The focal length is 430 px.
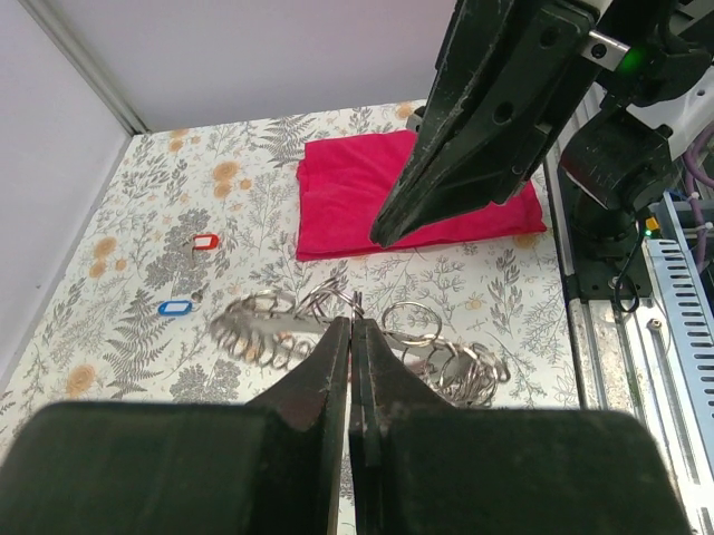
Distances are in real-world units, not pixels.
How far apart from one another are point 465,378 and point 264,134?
0.520 m

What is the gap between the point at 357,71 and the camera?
71.4cm

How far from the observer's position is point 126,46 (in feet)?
2.333

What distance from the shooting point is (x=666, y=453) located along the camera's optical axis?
0.379 meters

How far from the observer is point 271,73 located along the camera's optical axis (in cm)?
73.0

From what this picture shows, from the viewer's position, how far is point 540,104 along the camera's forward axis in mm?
195

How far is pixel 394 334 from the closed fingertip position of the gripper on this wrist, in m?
0.343

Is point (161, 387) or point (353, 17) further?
point (353, 17)

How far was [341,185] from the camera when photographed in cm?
60.2

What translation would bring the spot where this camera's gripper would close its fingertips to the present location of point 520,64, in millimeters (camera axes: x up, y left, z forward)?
(107, -71, 32)

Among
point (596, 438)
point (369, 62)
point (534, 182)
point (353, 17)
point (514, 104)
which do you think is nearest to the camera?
point (596, 438)

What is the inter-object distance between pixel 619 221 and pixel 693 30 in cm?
22.7

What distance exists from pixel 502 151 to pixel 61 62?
31.41 inches

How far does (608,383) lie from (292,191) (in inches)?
18.49

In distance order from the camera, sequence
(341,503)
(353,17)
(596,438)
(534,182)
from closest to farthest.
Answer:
(596,438)
(341,503)
(534,182)
(353,17)

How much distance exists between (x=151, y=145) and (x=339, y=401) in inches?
33.02

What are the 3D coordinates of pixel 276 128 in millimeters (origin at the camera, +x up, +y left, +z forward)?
(244, 141, 731)

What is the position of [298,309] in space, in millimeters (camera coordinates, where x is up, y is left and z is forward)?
(-44, 75, 534)

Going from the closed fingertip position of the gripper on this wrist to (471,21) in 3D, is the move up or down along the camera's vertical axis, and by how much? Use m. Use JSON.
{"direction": "up", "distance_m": 0.127}

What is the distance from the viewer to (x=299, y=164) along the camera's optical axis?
2.132ft

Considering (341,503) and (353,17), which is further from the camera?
(353,17)

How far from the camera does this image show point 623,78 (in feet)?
0.912

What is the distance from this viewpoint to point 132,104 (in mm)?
813

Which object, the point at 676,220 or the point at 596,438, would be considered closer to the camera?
the point at 596,438

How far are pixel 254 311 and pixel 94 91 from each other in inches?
21.79

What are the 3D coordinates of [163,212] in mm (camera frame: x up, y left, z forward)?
(96, 310, 683)

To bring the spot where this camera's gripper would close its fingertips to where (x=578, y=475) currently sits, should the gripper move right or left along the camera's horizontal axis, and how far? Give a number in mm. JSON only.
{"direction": "right", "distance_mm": 19}
